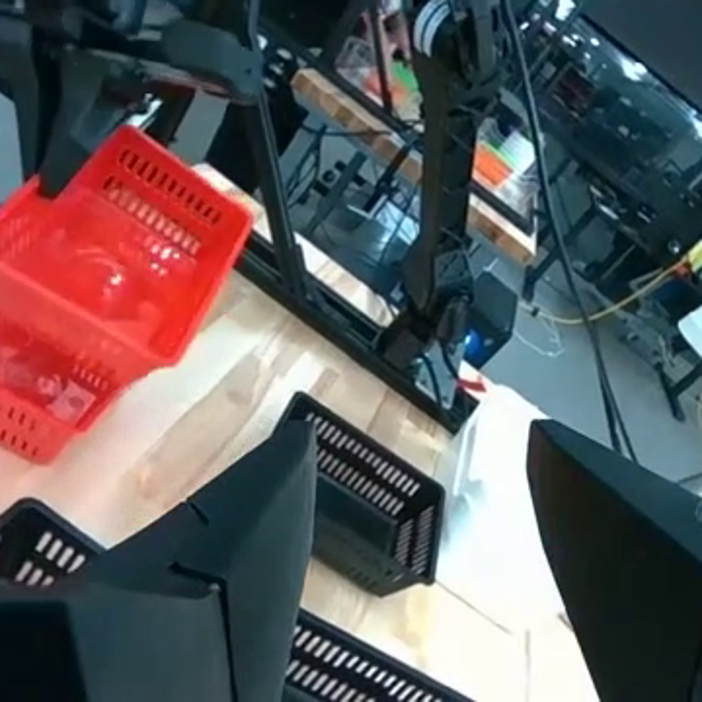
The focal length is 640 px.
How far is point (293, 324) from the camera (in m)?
0.689
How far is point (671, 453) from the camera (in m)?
3.295
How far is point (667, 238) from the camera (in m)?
3.513
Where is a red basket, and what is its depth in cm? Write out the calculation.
Location: (106, 260)
Edges: (51, 340), (163, 150)
Size in pixels = √((163 - 51)² + (340 - 150)²) = 221 px
True size ≈ 13.2 cm
Depth = focal length · true size / size in pixels = 640 · 13.2 / 221 = 38.2 cm
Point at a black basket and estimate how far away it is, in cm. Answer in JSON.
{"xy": [379, 498], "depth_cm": 54.4}
